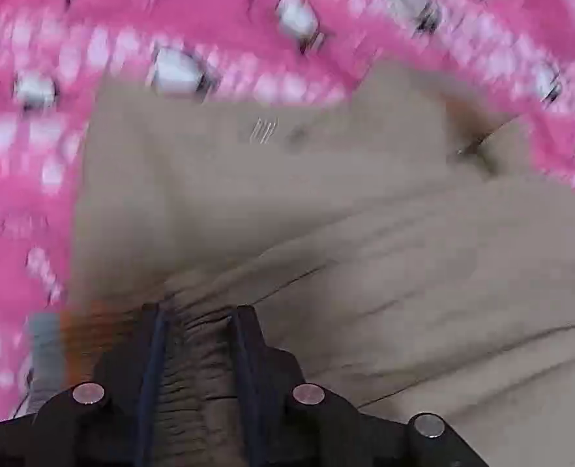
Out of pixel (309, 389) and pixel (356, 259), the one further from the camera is pixel (356, 259).
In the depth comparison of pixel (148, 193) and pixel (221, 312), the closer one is pixel (221, 312).
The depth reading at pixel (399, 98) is 26.3 centimetres.
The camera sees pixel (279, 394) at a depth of 8.3 centimetres.
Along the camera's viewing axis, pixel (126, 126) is 16.1 centimetres out.
